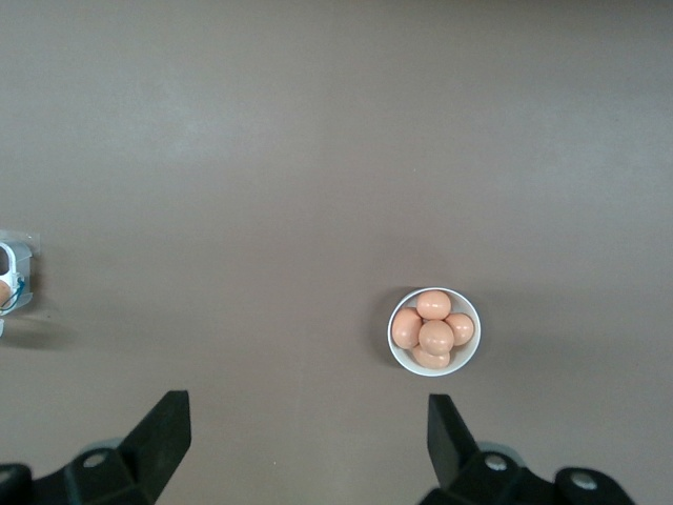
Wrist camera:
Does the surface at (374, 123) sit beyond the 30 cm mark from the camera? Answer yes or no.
yes
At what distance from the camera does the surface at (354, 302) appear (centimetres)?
55.9
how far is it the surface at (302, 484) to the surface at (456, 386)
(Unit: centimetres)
27.2
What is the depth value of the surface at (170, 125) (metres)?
0.526
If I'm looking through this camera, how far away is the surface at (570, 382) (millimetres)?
572
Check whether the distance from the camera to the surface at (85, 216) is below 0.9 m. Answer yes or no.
yes
